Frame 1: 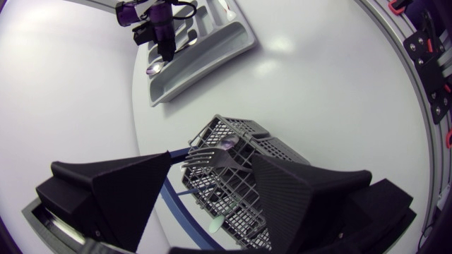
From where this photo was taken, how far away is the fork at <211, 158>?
16.4 cm
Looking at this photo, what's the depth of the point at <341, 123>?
22.1 cm
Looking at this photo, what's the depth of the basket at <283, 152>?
22.8 cm
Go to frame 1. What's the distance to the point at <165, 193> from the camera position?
14.7 cm
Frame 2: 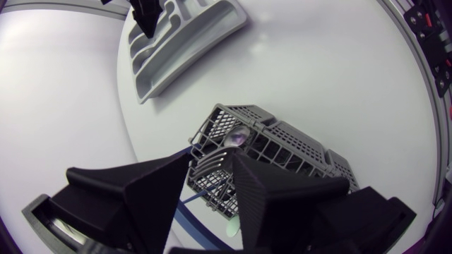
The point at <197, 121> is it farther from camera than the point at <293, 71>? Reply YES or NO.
YES
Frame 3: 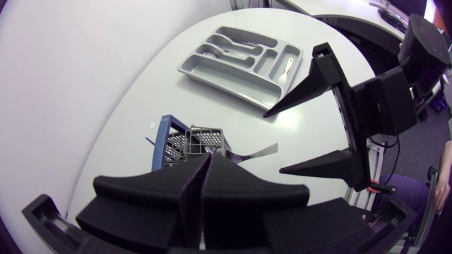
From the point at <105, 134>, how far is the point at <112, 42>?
38.7 cm
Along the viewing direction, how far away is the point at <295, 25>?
59.9 cm
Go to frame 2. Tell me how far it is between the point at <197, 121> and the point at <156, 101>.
17.3 cm
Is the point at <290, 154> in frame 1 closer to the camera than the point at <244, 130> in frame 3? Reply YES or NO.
YES
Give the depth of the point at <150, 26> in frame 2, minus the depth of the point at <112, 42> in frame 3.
-25.8 cm
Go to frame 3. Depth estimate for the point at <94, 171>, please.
48.2 cm
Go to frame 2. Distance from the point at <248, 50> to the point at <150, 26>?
19.3 cm
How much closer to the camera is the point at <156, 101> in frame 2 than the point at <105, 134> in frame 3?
9.0 cm
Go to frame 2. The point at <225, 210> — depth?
20.4 cm
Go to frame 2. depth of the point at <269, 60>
27.0 cm
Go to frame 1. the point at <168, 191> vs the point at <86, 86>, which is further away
The point at <86, 86>
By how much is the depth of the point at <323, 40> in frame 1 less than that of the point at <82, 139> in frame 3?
26.0 cm
